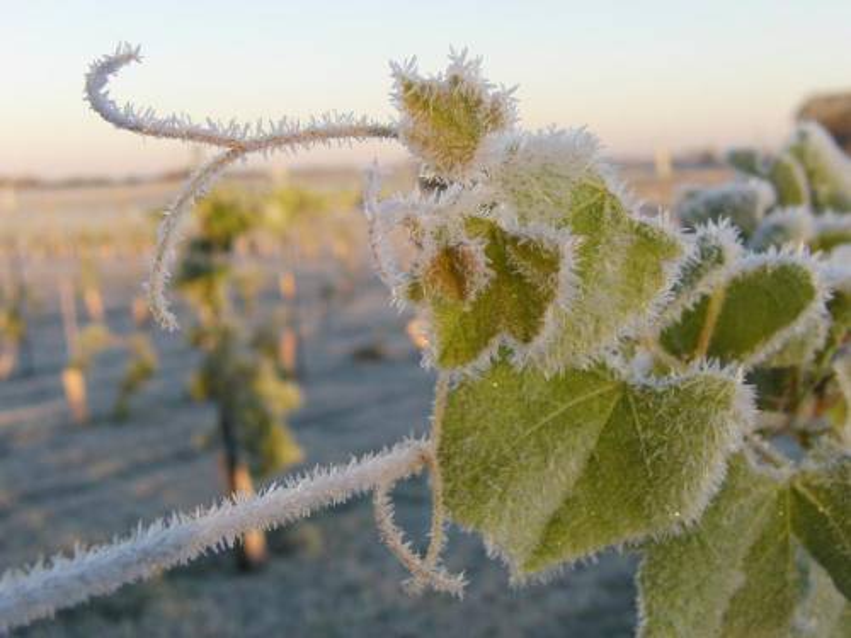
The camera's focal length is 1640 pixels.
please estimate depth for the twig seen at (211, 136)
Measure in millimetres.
Roughly 317 millimetres.
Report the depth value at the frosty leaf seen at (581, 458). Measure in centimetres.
Roughly 35.9 centimetres.
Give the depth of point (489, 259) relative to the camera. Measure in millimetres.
Roughly 327 millimetres.
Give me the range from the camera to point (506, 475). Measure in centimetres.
Roughly 35.5 centimetres.
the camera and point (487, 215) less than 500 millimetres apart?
Yes.
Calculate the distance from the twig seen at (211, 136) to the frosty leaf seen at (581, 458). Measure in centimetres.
Roughly 10.9 centimetres.
